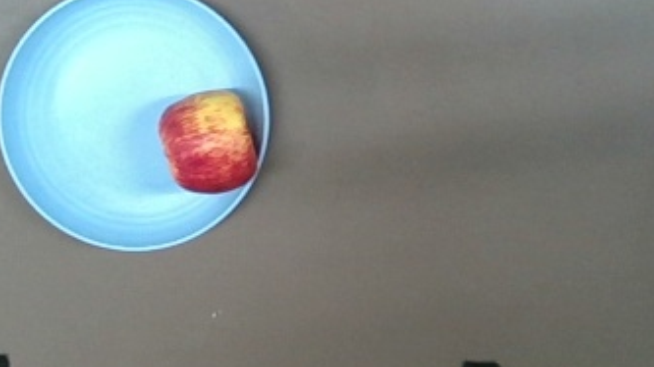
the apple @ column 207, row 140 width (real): 5.9 centimetres
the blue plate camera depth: 57.0 centimetres
